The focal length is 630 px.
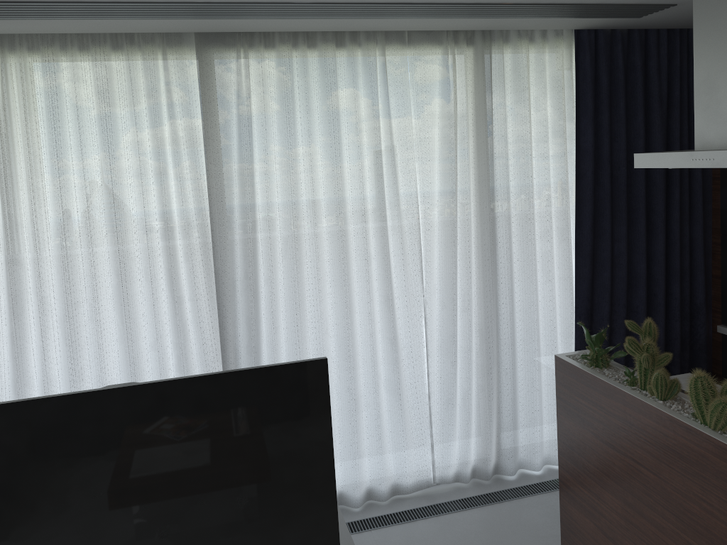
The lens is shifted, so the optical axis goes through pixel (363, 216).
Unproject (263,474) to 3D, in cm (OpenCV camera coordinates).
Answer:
(-31, 80, 194)

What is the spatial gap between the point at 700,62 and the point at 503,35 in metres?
1.34

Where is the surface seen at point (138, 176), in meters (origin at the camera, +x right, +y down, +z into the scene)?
(-1.10, -0.20, 3.06)

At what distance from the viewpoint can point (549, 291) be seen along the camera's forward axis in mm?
3658

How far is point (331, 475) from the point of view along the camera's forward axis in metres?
2.00

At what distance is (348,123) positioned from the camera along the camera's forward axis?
3320 millimetres

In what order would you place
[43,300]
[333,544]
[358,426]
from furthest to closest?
[358,426] > [43,300] > [333,544]

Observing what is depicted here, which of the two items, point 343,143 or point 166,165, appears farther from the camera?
point 343,143

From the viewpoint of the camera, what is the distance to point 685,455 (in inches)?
83.0

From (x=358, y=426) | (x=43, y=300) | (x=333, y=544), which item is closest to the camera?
(x=333, y=544)

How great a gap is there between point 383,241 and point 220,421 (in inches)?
63.5

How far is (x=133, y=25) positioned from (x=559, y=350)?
114 inches

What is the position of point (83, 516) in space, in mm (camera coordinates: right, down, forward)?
(-810, 867, 1814)

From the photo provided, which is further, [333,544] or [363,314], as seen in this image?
[363,314]

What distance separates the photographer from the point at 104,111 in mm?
2969

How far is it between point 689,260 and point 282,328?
97.7 inches

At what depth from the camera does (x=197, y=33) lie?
3066 mm

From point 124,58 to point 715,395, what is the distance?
2850mm

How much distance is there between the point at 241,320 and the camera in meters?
3.25

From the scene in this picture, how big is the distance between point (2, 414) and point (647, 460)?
7.04 ft

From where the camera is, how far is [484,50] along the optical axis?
3417 millimetres

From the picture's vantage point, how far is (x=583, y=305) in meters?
3.65

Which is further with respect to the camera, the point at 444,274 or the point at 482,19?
the point at 444,274
